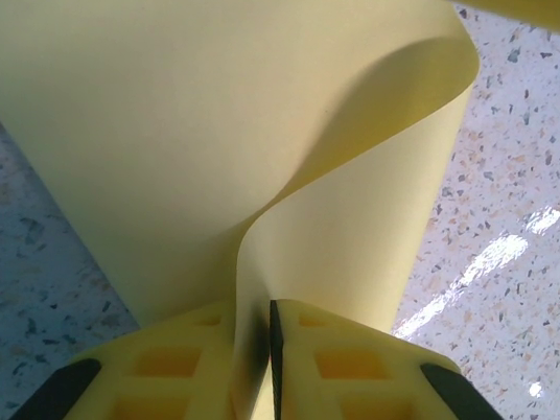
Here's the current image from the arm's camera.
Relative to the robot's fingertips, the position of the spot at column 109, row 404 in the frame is lower.
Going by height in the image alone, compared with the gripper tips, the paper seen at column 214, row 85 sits higher.
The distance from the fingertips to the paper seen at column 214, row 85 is 5.3 centimeters.
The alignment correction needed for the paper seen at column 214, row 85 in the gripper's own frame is 1.0 centimeters left and 5.0 centimeters up.
